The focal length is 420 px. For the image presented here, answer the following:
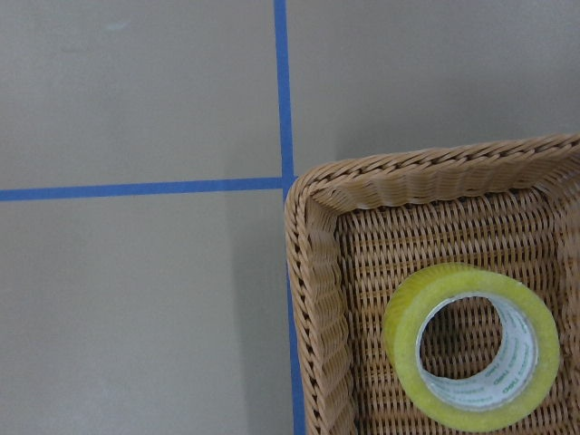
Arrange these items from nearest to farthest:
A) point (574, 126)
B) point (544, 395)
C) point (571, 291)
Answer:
point (544, 395)
point (571, 291)
point (574, 126)

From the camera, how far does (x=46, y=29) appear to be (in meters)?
0.37

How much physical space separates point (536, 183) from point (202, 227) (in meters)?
0.27

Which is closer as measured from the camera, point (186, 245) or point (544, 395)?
point (544, 395)

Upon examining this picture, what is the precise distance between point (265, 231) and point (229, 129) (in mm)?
93

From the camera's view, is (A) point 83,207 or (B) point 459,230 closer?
(B) point 459,230

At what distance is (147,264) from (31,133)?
0.15 metres

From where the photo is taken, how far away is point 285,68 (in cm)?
35.8

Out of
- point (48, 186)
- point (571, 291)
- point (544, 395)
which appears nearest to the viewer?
point (544, 395)

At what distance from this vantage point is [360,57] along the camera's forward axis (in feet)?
1.17

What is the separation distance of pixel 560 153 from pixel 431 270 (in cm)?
11.5

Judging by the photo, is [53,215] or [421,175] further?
[53,215]

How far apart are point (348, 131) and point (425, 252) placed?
0.386 feet

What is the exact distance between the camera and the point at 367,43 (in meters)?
0.35

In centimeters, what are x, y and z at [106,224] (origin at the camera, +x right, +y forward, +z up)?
(-15.9, 36.4, -0.4)

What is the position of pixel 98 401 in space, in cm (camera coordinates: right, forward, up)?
(-16.6, 36.3, -15.8)

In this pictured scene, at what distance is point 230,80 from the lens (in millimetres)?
361

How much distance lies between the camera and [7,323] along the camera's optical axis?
1.204 feet

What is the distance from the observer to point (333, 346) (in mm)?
316

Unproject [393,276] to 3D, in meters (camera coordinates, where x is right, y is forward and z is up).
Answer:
(0.083, 0.337, -0.046)

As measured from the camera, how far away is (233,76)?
360mm

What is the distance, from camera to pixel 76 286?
14.38 inches

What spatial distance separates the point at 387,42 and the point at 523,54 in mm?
113
